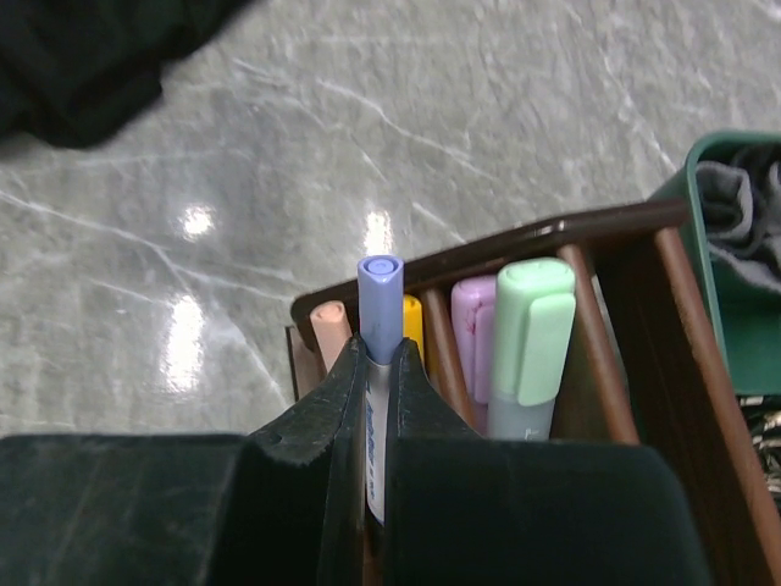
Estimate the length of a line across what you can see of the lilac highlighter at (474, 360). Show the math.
Physical size ≈ 4.7 cm
Opposite edges: (474, 277), (474, 409)
Size in the image = 409 − 277 = 132 px
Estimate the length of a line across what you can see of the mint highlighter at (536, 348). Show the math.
Physical size ≈ 2.1 cm
Opposite edges: (495, 346), (567, 351)
Size in the image = √((567 − 495)² + (351 − 346)²) = 72 px
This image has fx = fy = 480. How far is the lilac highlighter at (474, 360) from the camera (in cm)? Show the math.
Depth = focal length × physical size / size in the image = 480 × 4.7 / 132 = 17.1 cm
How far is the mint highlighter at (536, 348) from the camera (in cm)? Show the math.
Depth = focal length × physical size / size in the image = 480 × 2.1 / 72 = 14.0 cm
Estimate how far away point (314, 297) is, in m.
0.176
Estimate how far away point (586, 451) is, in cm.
3.3
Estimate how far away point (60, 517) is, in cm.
3.1
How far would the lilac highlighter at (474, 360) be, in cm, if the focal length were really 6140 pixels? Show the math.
Depth = focal length × physical size / size in the image = 6140 × 4.7 / 132 = 218.6 cm
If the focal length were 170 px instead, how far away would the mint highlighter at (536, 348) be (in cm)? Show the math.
Depth = focal length × physical size / size in the image = 170 × 2.1 / 72 = 5.0 cm
